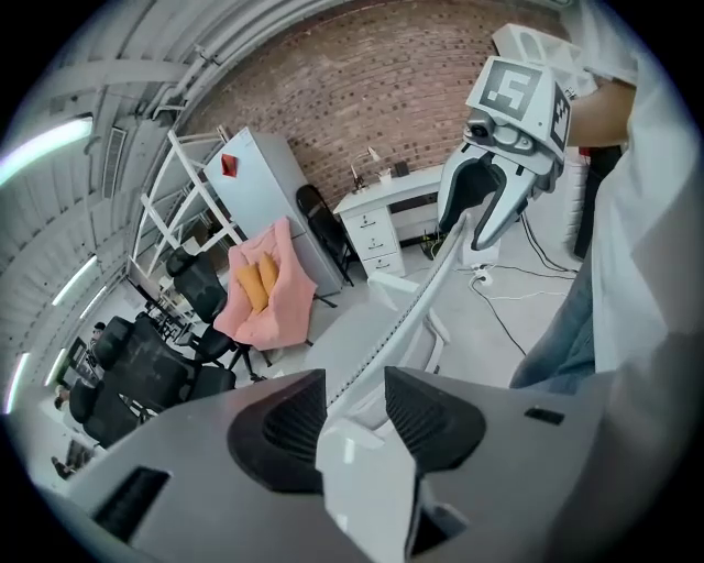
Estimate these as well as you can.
[request] what depth is the spot at pixel x=223, y=253 at
[reply] Around 79.0 inches.
[request] Estimate the distance from the camera to the spot at pixel x=371, y=159.
[reply] The spot at pixel x=371, y=159 sits about 51.1 inches away.
[request] I need to know if the spot at pixel x=279, y=293 is closer than 63 inches to the camera.
[reply] Yes
